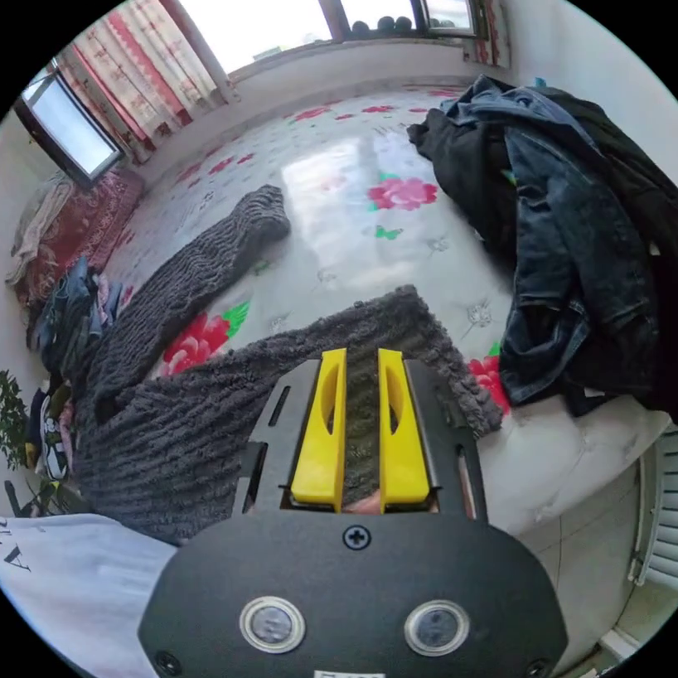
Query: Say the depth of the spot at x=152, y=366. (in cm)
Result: About 42.7 centimeters
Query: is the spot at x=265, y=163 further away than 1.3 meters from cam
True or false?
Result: False
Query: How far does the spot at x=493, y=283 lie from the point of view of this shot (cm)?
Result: About 31.0 centimeters
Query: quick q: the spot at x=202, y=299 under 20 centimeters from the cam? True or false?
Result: False
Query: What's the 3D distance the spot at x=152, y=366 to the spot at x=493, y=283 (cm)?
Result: About 68.0 centimeters
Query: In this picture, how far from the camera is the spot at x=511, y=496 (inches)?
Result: About 7.6 inches
